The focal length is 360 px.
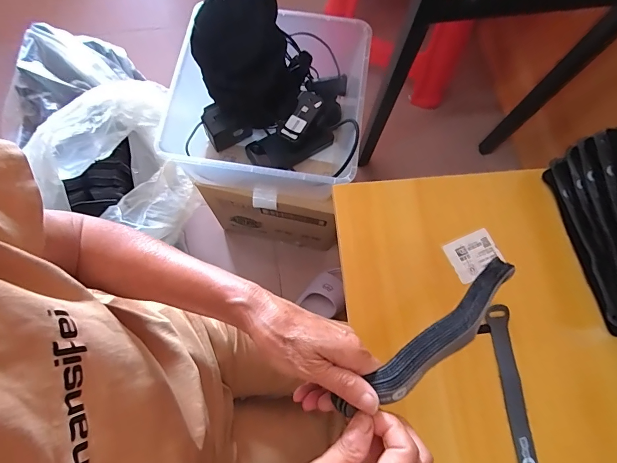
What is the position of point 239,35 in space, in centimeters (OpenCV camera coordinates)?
(-11.1, -31.3, 58.1)

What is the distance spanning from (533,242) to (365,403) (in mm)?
317

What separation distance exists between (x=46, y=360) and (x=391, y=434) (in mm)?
220

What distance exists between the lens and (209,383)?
0.432 metres

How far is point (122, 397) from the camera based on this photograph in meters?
0.257

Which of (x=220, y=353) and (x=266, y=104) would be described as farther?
(x=266, y=104)

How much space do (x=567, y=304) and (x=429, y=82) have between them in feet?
2.417

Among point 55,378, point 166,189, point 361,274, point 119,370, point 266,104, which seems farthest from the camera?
point 166,189

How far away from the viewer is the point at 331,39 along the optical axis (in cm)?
64.3

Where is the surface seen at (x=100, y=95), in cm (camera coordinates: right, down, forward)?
(-37.3, -24.3, 64.3)

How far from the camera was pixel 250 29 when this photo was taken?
0.576 m

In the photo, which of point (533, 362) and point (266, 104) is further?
point (266, 104)

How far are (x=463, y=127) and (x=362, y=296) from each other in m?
0.776

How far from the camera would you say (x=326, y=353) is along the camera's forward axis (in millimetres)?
259

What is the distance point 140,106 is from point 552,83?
818 mm

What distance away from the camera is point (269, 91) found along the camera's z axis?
2.046 ft

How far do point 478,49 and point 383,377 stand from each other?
100.0cm

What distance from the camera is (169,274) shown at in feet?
0.981

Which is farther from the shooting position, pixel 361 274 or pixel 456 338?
pixel 361 274

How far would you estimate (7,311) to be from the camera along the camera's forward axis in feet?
0.627

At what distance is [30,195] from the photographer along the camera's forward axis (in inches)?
9.90

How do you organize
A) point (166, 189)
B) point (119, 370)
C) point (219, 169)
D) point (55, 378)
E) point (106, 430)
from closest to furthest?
point (55, 378) → point (106, 430) → point (119, 370) → point (219, 169) → point (166, 189)

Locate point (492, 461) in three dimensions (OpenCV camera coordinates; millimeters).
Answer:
(183, 230, 370)
